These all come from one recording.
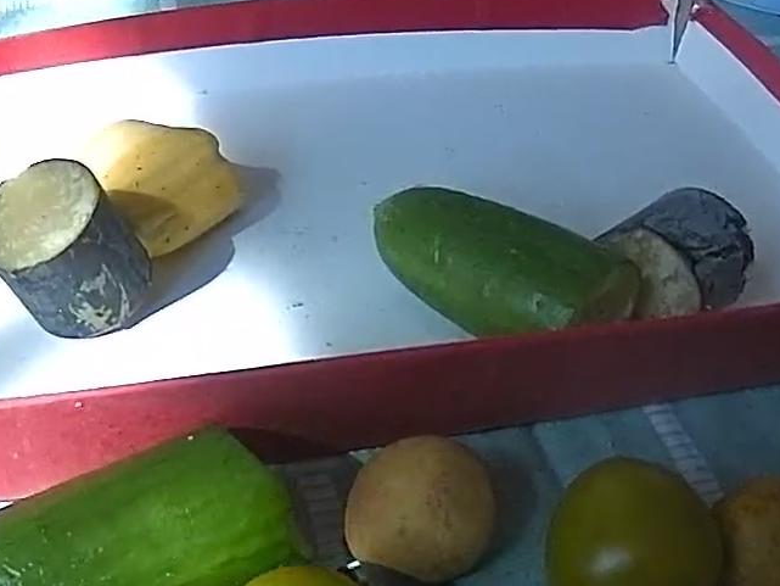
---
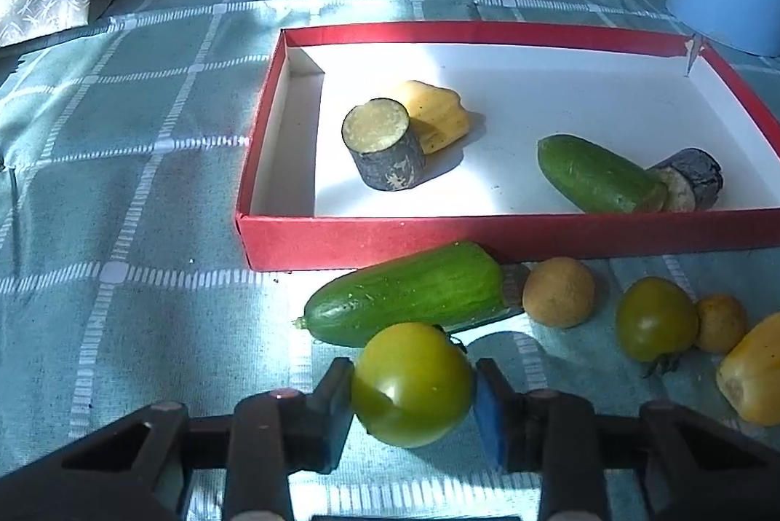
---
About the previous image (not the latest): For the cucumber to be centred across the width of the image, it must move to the right.
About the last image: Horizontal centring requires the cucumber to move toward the left.
